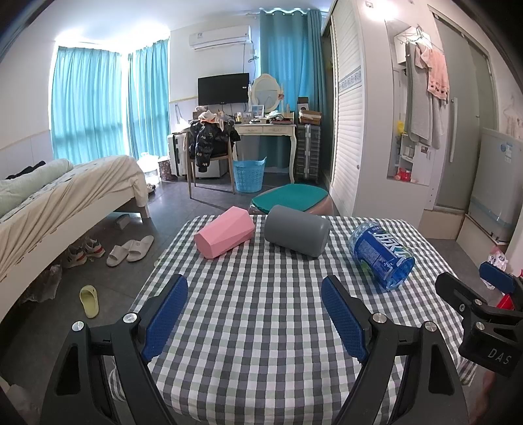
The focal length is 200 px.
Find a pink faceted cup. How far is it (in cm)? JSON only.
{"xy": [225, 237], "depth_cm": 32.8}
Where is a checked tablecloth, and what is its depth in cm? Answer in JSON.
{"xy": [261, 294], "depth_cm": 26.9}
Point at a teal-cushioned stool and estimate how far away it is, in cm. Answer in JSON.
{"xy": [291, 196], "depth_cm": 70.8}
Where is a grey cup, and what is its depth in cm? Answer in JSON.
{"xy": [296, 234], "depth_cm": 32.5}
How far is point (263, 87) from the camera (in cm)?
213.3
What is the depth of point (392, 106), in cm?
84.4
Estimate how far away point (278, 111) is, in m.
2.202
